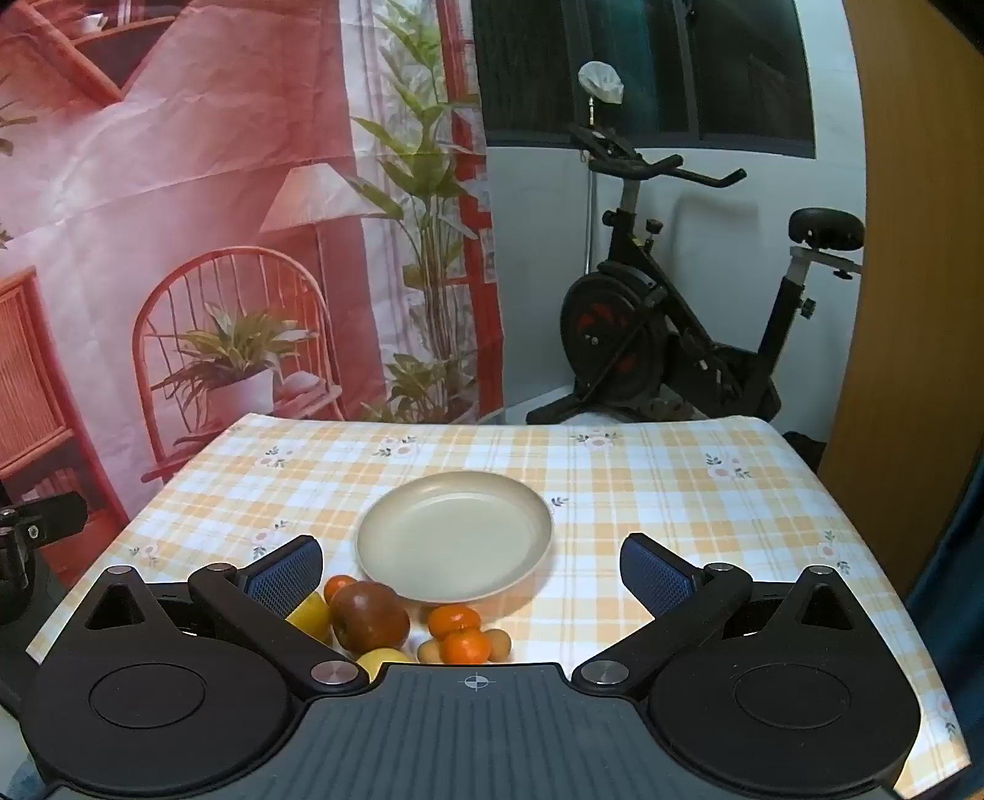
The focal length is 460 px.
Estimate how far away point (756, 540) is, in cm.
40.5
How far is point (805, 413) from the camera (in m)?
1.188
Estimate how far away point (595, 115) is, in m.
1.498
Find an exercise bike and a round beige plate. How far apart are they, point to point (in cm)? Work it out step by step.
Exercise bike: at (633, 337), depth ≈ 140.0 cm
Round beige plate: at (449, 537), depth ≈ 47.0 cm
Offset across the image ≈ 68.5 cm
Depth offset = 140.0 - 47.0 = 93.0 cm
Straight-line distance = sqrt(offset across the image^2 + depth offset^2) = sqrt(68.5^2 + 93.0^2) = 115.5 cm
